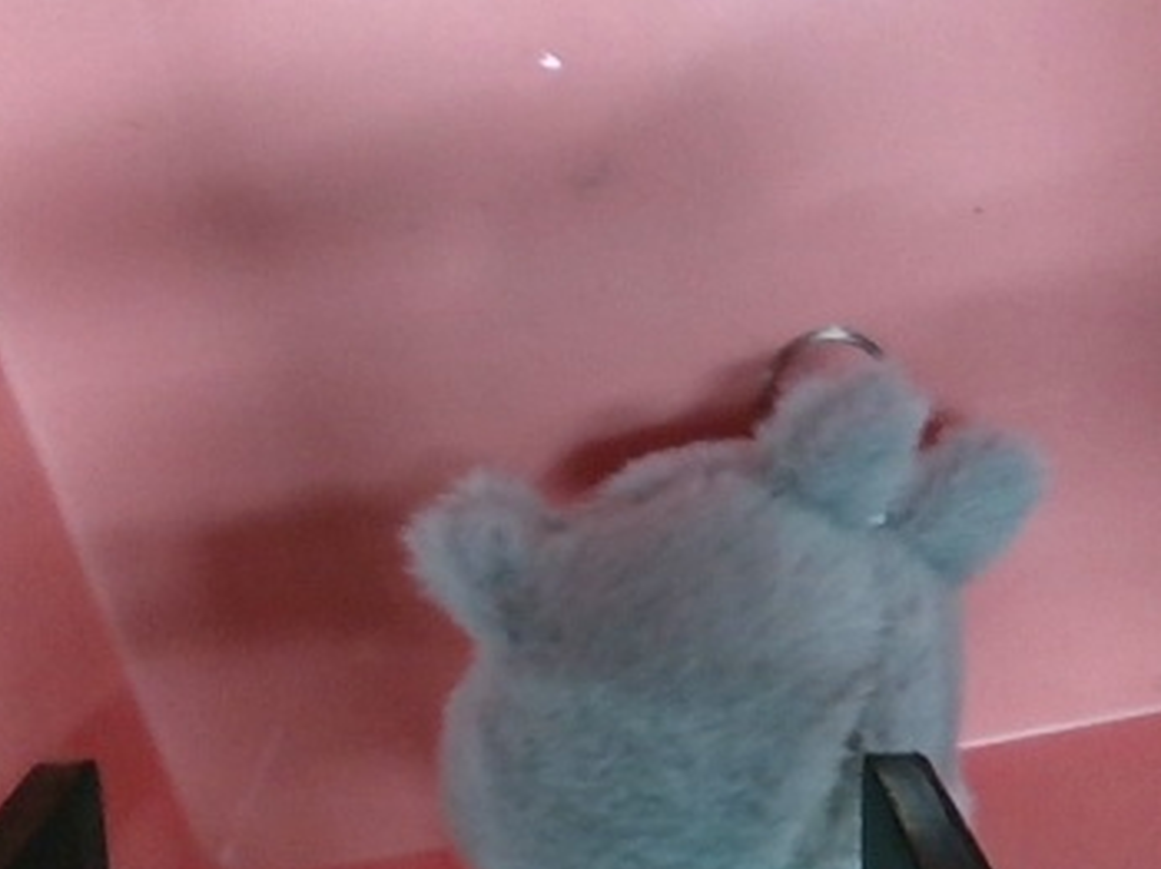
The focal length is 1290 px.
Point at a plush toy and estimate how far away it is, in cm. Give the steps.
Position in the image: (728, 625)
Edges: (447, 786), (956, 714)
Apparent size = sqrt((956 - 447)^2 + (786 - 714)^2) = 514 px
Physical size ≈ 8.2 cm
Depth = focal length * physical size / apparent size = 1290 * 8.2 / 514 = 20.6 cm
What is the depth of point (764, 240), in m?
0.227
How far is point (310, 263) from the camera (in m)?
0.230
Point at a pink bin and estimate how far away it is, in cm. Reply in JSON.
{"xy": [197, 34], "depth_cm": 21.8}
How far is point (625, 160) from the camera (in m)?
0.223
